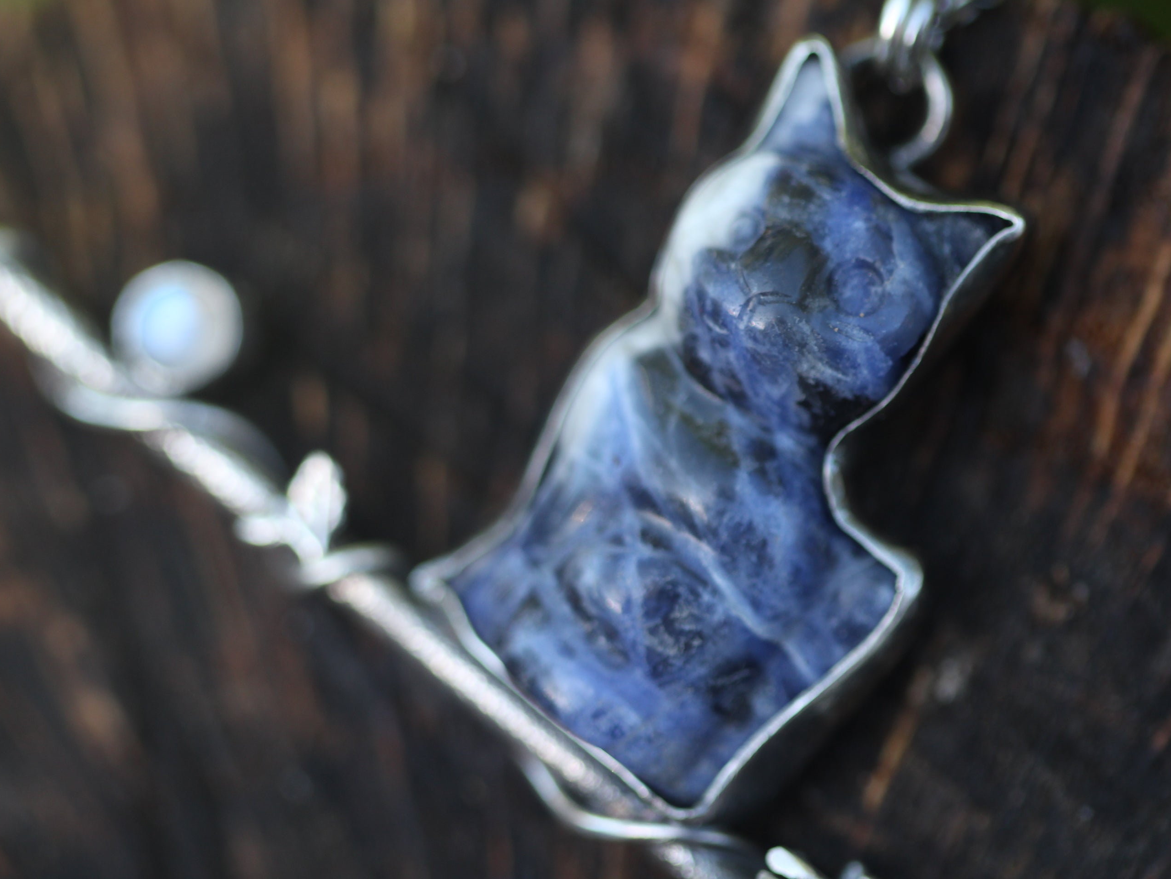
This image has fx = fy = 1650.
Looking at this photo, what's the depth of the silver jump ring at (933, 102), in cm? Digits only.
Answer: 6.5
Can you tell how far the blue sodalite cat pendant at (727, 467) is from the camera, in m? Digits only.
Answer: 0.064
